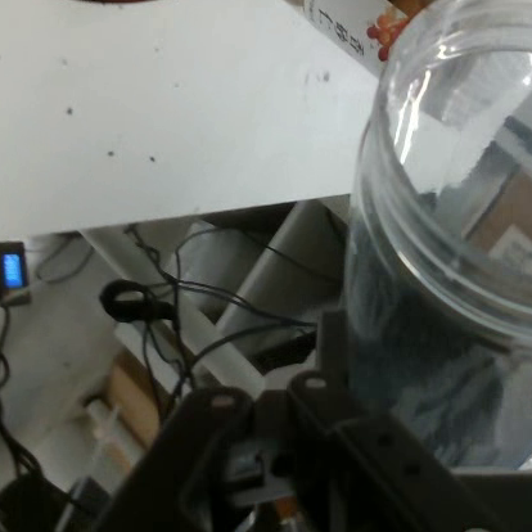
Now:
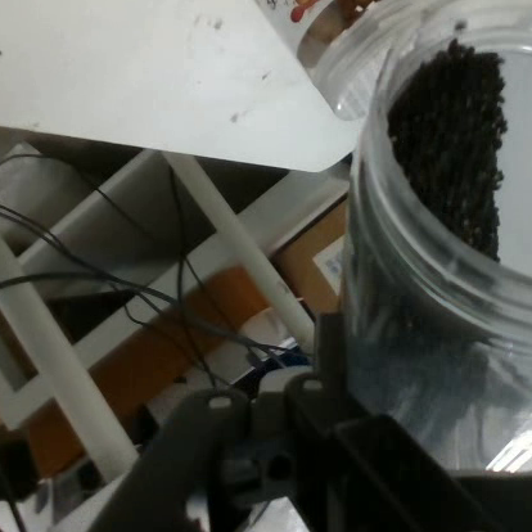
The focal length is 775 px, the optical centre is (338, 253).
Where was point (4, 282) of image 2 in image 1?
[208, 347]
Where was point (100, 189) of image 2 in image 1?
[270, 246]
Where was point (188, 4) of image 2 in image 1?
[294, 69]
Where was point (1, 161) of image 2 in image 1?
[182, 242]
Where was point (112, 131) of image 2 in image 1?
[260, 196]
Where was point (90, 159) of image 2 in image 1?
[256, 221]
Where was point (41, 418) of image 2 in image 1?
hidden
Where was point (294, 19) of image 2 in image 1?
[382, 58]
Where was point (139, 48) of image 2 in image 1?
[263, 119]
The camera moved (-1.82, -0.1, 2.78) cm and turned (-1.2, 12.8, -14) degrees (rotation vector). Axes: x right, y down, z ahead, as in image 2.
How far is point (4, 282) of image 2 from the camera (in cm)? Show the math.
Same point in image 1: (208, 347)
Lens distortion: small
Corrected for the turn = (208, 347) rotated by (1.2, -12.8, 14) degrees = (3, 278)
Parallax in y = 278 - 282 = -4 px, too small to triangulate
Depth ≈ 80.5 cm
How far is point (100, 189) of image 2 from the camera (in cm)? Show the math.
Same point in image 1: (270, 246)
Lens distortion: small
Corrected for the turn = (270, 246) rotated by (1.2, -12.8, 14) degrees = (97, 190)
Parallax in x = 97 - 100 = -3 px, too small to triangulate
Depth ≈ 136.4 cm
